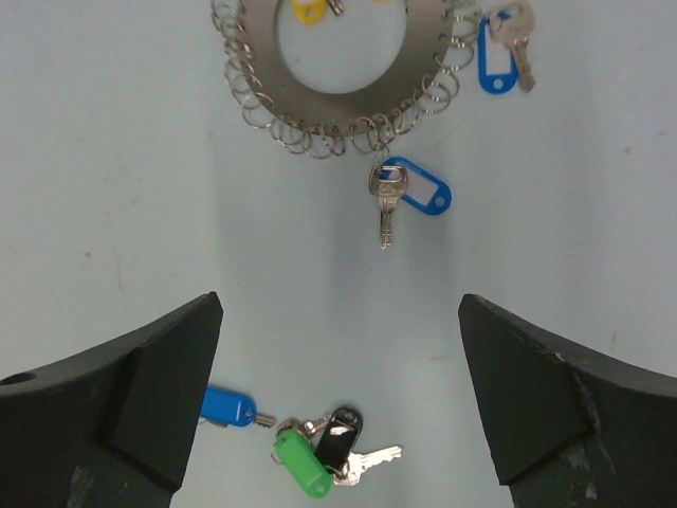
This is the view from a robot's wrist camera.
Relative to the fingertips, the closer of the blue-headed key at (224, 406) and the blue key tag at (428, 195) is the blue key tag.
